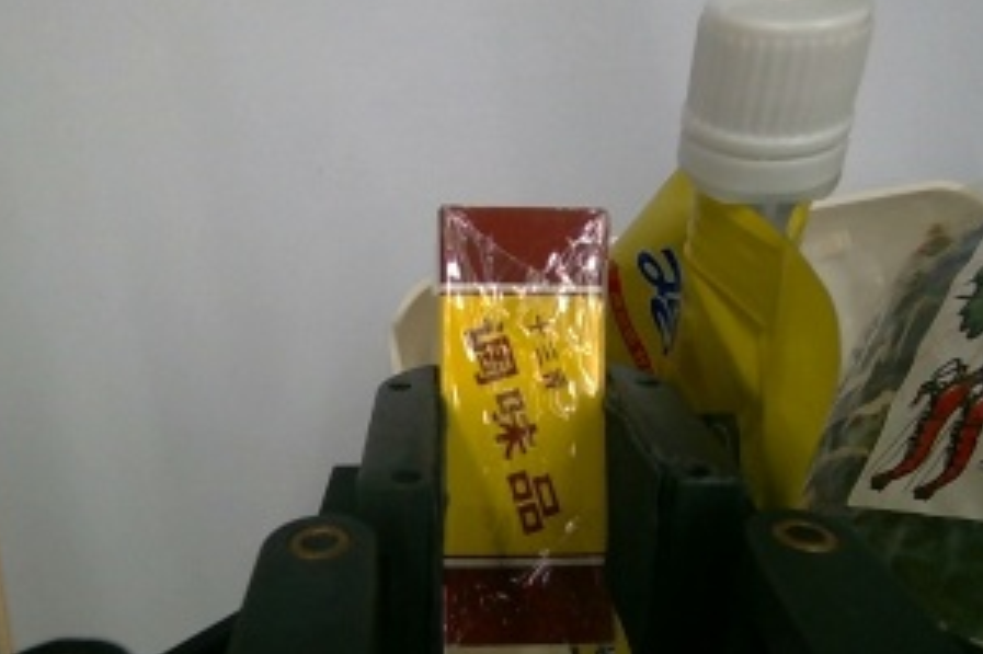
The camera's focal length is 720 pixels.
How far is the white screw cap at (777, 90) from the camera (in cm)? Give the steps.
Real size: about 2.3 cm
Edges: (692, 76), (854, 104)
Apparent size = sqrt((854 - 692)^2 + (104 - 76)^2) = 164 px
Depth = focal length * real size / apparent size = 720 * 2.3 / 164 = 10.1 cm
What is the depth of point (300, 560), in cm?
6.8
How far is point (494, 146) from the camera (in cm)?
29.5
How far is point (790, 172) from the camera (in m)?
0.106
